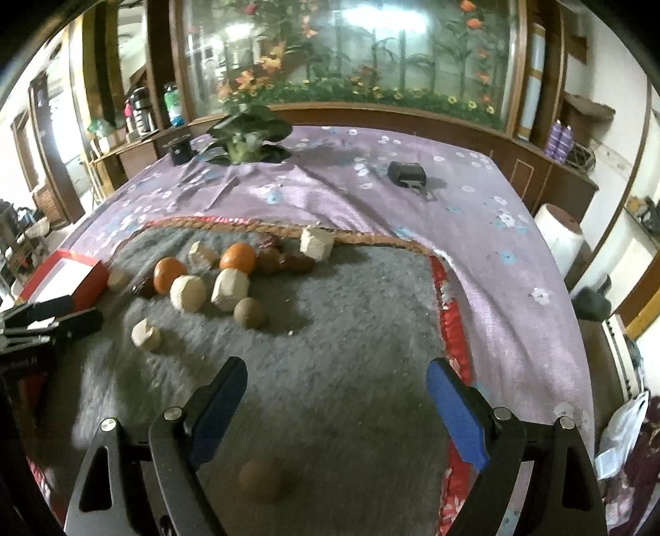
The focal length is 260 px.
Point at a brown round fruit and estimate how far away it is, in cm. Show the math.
Location: (269, 255)
Edge pixels: (268, 247), (268, 274)
Apparent size = 274 − 247 = 27 px
Real size ≈ 2.3 cm
Depth = focal length × real size ÷ apparent size = 260 × 2.3 ÷ 27 = 22.1 cm
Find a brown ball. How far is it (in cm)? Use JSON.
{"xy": [260, 477], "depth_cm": 10.6}
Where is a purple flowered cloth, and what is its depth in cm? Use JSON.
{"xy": [519, 319], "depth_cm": 18.8}
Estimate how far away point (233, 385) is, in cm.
9.6
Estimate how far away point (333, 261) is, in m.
0.228
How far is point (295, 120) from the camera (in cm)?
108.2
